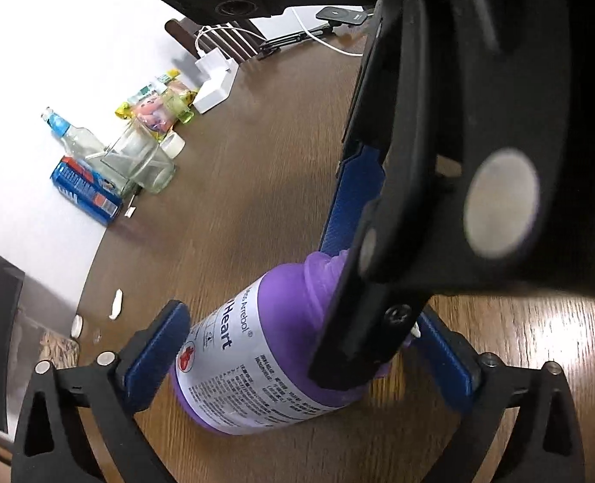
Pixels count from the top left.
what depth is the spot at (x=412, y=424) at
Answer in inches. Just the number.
3.7
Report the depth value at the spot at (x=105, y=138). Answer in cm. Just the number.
43.4
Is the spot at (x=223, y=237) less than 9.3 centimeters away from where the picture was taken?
No.
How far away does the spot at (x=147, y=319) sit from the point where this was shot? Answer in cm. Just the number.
22.6
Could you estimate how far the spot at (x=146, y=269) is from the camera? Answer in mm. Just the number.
270
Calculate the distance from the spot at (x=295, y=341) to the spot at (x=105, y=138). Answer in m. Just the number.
0.602
